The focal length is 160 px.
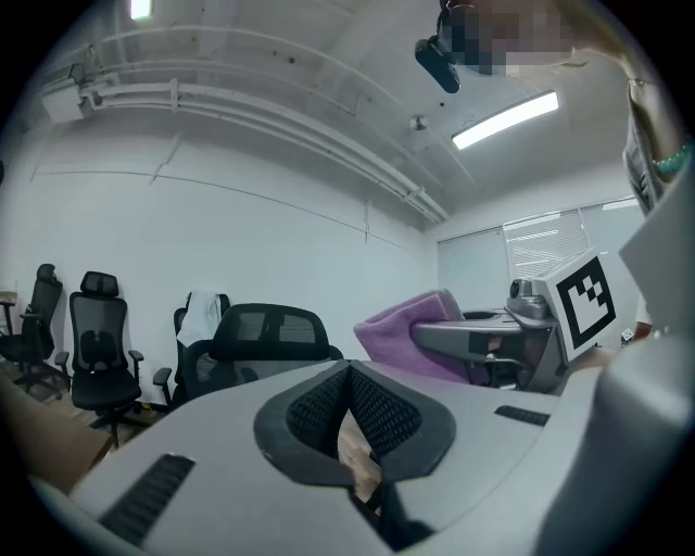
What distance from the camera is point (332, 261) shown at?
1818mm

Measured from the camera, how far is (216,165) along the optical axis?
1.240m

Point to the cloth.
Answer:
[404,332]

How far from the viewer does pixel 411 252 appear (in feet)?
8.391

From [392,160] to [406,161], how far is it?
0.219 m

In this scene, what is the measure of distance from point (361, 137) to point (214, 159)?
5.960ft

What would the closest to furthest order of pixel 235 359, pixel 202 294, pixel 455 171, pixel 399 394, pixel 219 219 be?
1. pixel 399 394
2. pixel 235 359
3. pixel 202 294
4. pixel 219 219
5. pixel 455 171

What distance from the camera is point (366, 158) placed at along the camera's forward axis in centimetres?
153.7

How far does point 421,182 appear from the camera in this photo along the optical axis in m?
2.399

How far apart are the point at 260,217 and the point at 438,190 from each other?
9.368ft

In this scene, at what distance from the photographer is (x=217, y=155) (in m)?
1.242

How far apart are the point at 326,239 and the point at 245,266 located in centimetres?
88.9

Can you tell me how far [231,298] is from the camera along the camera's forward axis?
126.6cm

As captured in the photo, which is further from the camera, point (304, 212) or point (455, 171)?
point (455, 171)

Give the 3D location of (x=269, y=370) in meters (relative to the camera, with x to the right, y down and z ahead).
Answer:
(-0.243, 0.293, 0.460)

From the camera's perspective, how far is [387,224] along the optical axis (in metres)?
2.360

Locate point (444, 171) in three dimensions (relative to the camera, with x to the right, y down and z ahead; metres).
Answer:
(1.680, -1.849, 2.227)

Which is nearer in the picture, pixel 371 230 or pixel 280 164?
pixel 280 164
